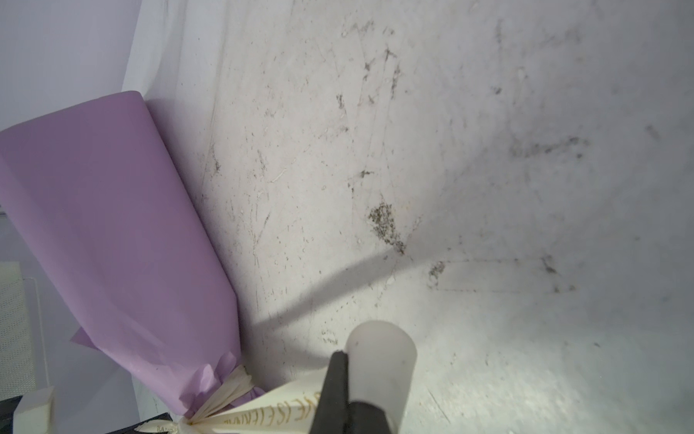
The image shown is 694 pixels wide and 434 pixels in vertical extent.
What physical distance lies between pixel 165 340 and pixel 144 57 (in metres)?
0.349

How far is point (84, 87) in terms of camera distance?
416 millimetres

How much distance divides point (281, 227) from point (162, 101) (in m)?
0.256

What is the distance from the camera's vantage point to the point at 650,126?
0.255 ft

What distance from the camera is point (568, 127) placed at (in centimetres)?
8.9

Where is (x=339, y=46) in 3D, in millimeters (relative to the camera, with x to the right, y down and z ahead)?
(-5, -90, 145)

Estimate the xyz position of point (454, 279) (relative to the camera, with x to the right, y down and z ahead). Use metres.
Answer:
(0.048, 0.026, 0.118)

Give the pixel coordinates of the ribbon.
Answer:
[277, 411]

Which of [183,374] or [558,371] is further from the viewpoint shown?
[183,374]

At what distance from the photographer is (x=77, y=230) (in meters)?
0.185

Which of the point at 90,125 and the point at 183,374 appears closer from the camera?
the point at 183,374

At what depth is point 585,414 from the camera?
94mm

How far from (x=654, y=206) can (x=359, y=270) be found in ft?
0.383

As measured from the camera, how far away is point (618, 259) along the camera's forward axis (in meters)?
0.084

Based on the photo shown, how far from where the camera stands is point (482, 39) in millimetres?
102

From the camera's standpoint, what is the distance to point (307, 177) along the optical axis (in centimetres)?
17.1

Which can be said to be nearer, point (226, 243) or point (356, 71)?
point (356, 71)

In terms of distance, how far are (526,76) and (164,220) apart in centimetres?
26.5
